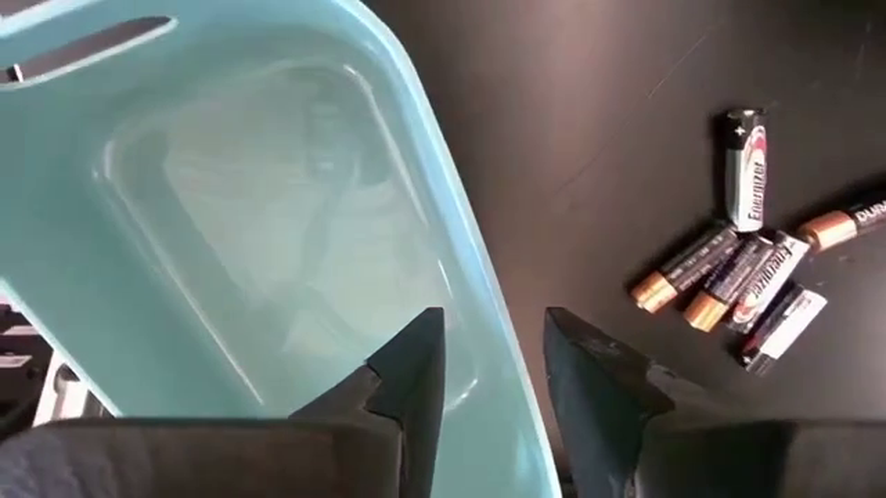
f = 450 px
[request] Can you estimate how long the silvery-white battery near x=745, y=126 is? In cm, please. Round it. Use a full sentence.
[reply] The estimated length of the silvery-white battery near x=745, y=126 is 5 centimetres.
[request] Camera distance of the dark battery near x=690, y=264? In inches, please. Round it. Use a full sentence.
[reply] The range from the camera to the dark battery near x=690, y=264 is 8 inches.
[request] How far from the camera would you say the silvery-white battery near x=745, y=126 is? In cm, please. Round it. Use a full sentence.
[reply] In camera coordinates, the silvery-white battery near x=745, y=126 has a depth of 17 centimetres.
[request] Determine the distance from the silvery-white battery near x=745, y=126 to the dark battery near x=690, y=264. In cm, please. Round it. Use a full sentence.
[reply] Going straight from the silvery-white battery near x=745, y=126 to the dark battery near x=690, y=264 covers 6 centimetres.
